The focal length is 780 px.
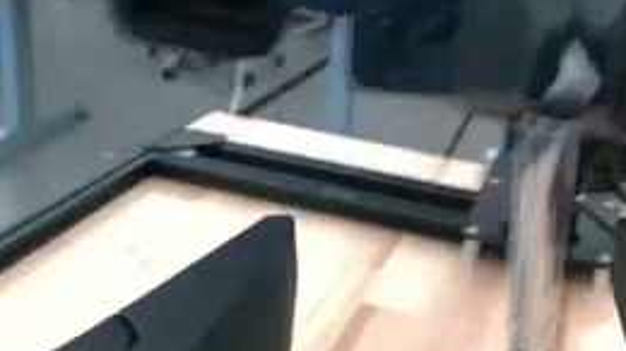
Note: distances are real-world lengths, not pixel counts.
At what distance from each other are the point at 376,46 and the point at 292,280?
0.067 m

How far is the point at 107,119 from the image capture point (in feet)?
10.466

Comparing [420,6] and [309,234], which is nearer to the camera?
[420,6]

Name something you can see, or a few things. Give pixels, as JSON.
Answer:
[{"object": "thin dark paintbrush", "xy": [528, 313]}]

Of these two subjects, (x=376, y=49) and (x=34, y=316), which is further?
(x=34, y=316)

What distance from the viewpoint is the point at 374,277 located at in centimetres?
60.5

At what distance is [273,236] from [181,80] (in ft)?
11.863

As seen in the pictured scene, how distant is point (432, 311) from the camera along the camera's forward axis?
1.857 feet

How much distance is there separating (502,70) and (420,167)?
693 millimetres

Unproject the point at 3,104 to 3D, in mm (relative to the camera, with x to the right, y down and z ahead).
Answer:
(-1111, -263, 2922)

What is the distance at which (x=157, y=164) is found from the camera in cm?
74.6

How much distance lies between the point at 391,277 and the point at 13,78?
99.85 inches

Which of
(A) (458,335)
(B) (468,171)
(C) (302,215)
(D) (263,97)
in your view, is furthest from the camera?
(D) (263,97)

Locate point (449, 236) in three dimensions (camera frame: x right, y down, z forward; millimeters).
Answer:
(117, 52, 662)

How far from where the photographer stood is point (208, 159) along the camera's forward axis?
2.481ft

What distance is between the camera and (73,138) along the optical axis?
2994 mm

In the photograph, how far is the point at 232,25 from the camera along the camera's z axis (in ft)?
0.606

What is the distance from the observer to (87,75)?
3618mm
